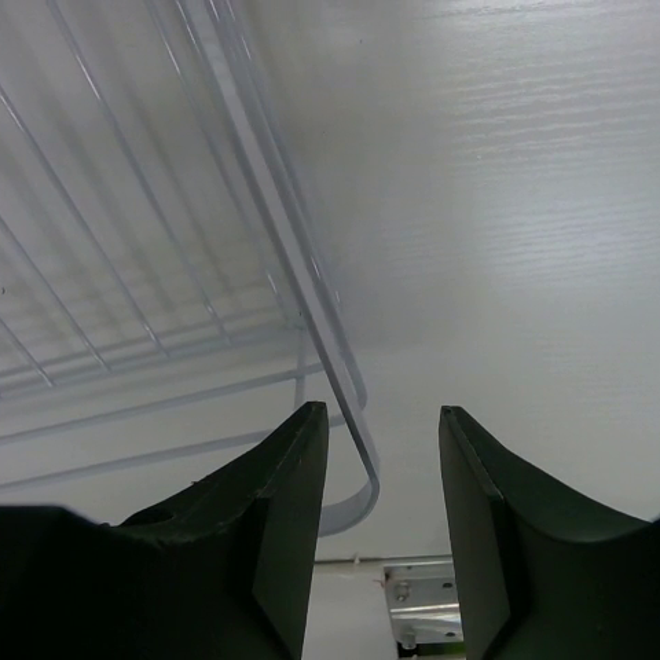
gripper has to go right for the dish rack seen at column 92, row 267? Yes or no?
no
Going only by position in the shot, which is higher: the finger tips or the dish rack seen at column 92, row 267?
the dish rack seen at column 92, row 267
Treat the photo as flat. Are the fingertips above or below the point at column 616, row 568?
above
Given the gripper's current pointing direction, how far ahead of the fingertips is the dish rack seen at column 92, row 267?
9.9 centimetres
